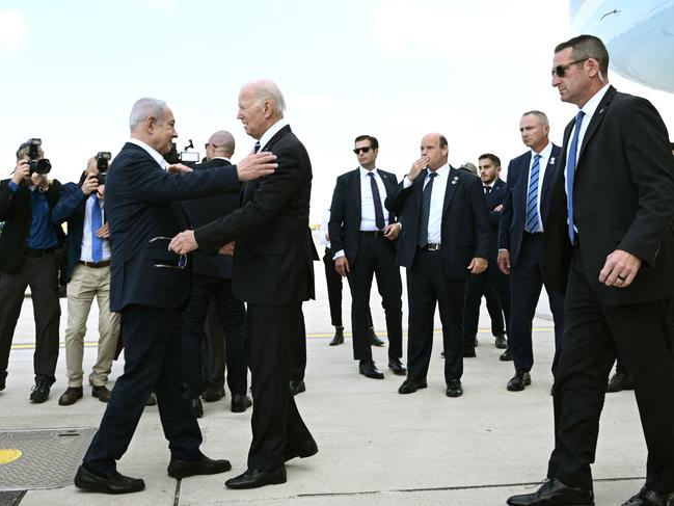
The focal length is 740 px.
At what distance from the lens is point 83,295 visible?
5.44 meters

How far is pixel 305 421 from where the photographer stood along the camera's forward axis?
4726 mm

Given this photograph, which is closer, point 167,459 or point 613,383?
point 167,459

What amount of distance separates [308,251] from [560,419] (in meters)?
1.37

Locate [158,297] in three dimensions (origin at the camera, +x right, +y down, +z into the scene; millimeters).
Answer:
(-825, 206, 3415)

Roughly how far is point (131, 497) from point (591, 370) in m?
2.08

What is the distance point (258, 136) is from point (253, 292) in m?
0.76

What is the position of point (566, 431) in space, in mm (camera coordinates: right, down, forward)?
(928, 723, 2993)

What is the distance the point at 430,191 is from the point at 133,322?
9.61 ft

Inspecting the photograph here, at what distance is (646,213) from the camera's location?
9.06 feet

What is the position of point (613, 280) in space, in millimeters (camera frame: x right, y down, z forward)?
(1023, 100, 2741)

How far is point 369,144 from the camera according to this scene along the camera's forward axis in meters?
6.56

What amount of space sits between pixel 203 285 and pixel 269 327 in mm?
1674

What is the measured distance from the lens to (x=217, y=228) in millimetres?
3349

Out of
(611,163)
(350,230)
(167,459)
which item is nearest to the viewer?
(611,163)

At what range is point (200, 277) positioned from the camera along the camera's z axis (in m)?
4.99

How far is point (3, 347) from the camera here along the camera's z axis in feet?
18.6

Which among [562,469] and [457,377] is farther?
[457,377]

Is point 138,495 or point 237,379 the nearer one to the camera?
point 138,495

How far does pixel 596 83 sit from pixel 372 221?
3459 mm

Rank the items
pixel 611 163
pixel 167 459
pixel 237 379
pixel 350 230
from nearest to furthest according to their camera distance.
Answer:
1. pixel 611 163
2. pixel 167 459
3. pixel 237 379
4. pixel 350 230

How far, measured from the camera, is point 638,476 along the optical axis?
11.3 ft

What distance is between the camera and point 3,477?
3554mm
